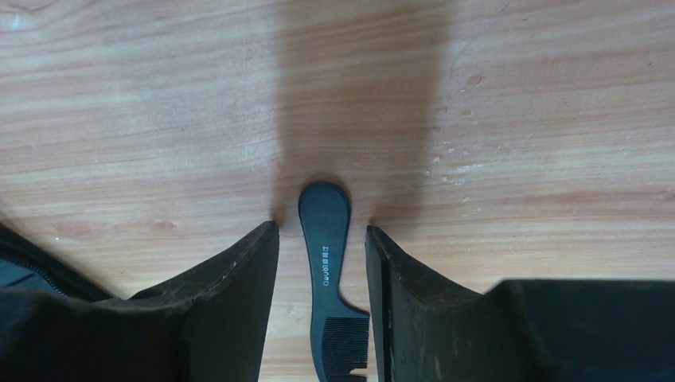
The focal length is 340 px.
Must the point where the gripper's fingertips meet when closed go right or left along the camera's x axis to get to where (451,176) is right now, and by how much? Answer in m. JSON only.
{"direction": "right", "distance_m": 0.050}

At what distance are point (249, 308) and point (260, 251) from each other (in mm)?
21

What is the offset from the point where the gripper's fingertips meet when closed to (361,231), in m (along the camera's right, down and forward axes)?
(0.018, 0.000, 0.001)

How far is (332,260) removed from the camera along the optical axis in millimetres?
160

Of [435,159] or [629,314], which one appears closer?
[629,314]

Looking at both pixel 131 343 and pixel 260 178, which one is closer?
pixel 131 343

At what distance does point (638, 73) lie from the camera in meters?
0.099

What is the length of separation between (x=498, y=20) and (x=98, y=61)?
12.4 centimetres

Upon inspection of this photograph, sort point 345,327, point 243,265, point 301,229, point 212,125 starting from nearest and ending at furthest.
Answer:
point 243,265
point 212,125
point 301,229
point 345,327

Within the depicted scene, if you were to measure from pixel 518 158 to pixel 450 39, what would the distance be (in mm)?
51

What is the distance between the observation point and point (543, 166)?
122 mm

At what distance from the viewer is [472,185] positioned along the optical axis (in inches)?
5.09

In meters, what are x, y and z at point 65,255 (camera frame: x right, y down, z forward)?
(-0.143, 0.036, 0.180)

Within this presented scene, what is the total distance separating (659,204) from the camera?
128mm

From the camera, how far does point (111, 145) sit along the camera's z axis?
13.1cm

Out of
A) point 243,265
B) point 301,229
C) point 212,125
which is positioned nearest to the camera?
point 243,265

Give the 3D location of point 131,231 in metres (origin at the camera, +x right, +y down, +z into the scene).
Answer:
(-0.097, 0.020, 0.162)

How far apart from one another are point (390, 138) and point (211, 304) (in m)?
0.079

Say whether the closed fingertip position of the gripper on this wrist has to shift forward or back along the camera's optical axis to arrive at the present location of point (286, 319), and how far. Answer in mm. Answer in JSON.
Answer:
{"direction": "forward", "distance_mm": 52}

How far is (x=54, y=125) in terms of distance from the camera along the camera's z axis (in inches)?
5.02

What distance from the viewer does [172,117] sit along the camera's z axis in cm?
12.1

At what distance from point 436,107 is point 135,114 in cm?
10.5

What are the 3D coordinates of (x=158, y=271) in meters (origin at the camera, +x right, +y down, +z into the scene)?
(-0.094, 0.044, 0.182)

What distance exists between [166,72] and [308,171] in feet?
0.192

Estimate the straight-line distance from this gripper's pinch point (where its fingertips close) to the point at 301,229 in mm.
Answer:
9

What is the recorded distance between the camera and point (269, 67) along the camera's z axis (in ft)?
0.351

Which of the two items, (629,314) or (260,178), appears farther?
(260,178)
